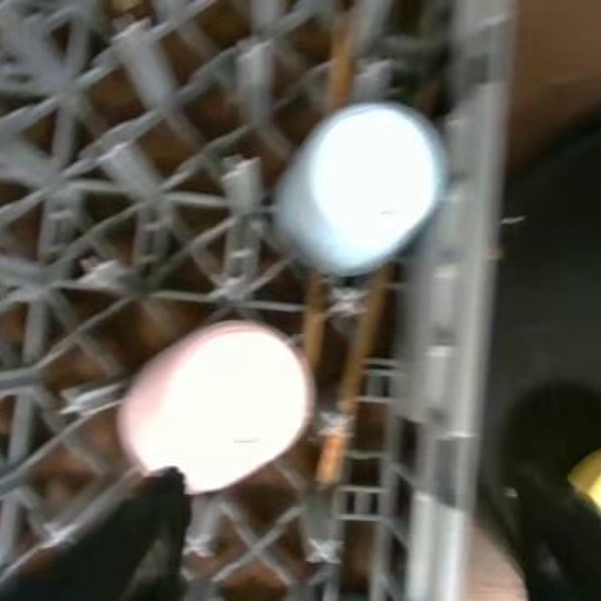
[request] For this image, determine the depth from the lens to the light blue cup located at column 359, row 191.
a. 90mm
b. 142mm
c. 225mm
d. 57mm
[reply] c
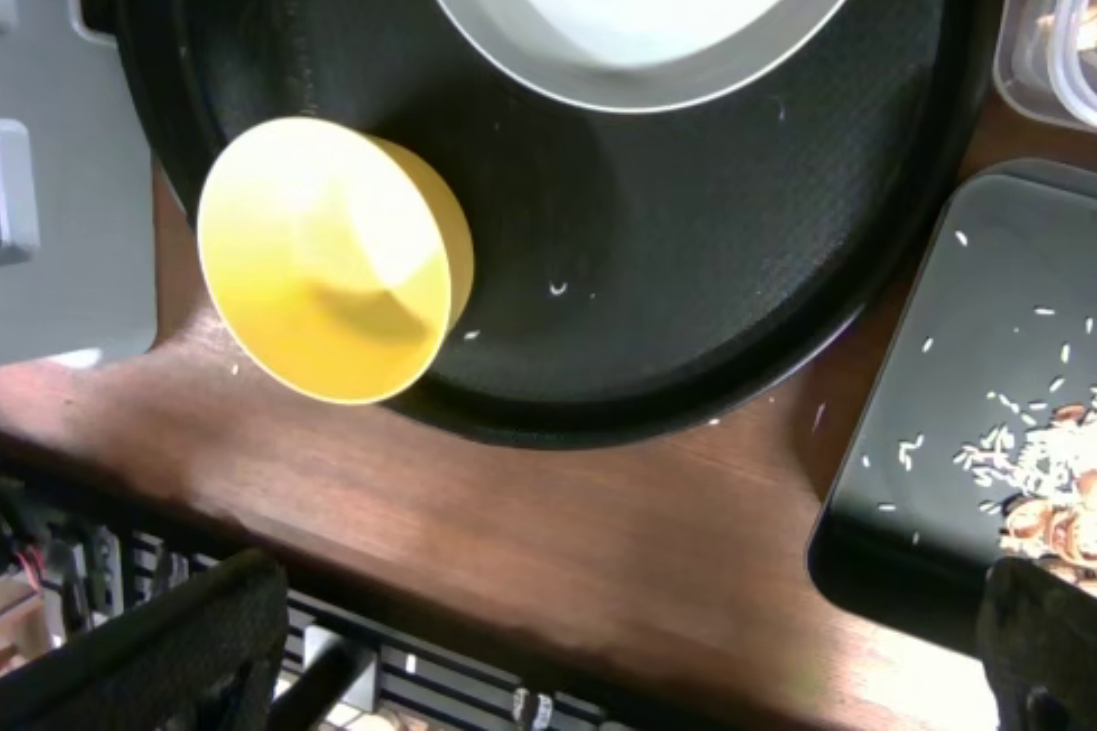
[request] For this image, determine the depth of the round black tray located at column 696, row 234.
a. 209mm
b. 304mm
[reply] b
